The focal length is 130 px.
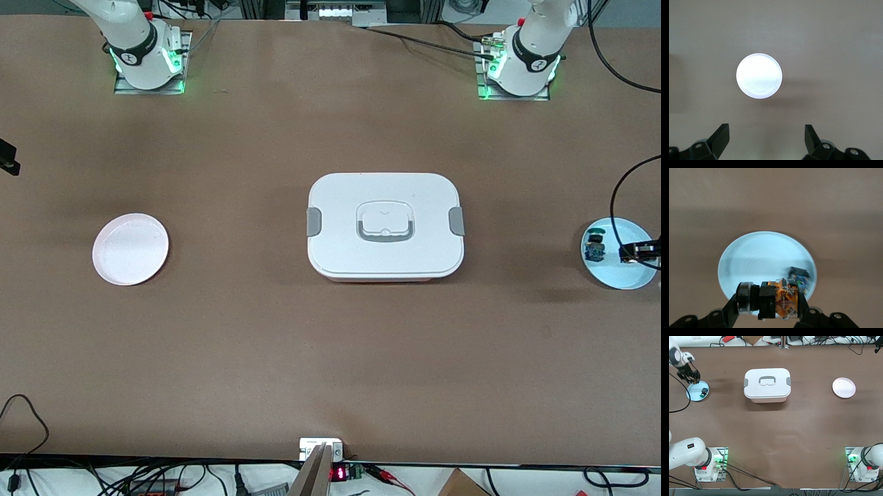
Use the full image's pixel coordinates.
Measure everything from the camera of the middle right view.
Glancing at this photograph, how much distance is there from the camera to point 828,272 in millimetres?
255

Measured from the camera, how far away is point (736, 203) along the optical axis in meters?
0.215

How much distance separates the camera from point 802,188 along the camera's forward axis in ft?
0.672

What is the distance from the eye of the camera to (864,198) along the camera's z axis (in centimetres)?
20.7

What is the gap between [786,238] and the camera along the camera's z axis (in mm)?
225

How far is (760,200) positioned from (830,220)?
12.3cm

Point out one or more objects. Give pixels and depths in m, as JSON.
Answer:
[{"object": "orange switch", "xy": [784, 301], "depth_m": 0.133}]

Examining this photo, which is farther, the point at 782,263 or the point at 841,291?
the point at 841,291

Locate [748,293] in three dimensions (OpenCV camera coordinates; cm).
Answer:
(-3.0, 4.5, 13.2)

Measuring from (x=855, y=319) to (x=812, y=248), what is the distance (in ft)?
0.670

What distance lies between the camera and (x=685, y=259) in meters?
0.254

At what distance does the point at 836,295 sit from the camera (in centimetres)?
27.3

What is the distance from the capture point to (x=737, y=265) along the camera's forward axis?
0.251 metres

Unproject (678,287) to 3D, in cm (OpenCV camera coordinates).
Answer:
(-21.3, 8.3, 27.9)

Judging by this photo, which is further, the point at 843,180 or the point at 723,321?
the point at 843,180

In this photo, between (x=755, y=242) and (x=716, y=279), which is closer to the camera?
(x=755, y=242)

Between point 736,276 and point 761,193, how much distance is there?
165mm

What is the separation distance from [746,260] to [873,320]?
314mm
